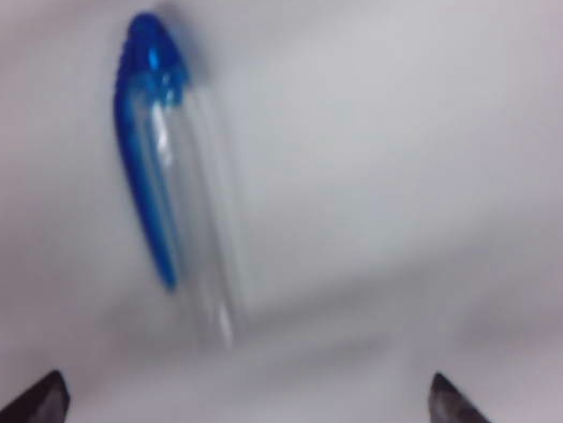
Prompt: quick check: pixel (499, 174) or pixel (177, 352) closer to cam?
Response: pixel (499, 174)

Prompt: please estimate depth for pixel (21, 353)
(in cm) A rough figure will do. Just the number.
Response: 12

Prompt: How far away does pixel (38, 369) sit from the point where this was shot (cm)? A rough figure will do. Just the number.
Response: 12

Prompt: how far apart pixel (21, 353) and pixel (445, 375)
(in cm) A rough figure will do. Just the number.
Response: 10

Prompt: I'd like to know which is nearer the camera: pixel (329, 1) or pixel (445, 375).
Response: pixel (329, 1)

Prompt: How far is pixel (40, 47) from where the picture was taken (cm)? A rough figure will do. Just the number.
Response: 8

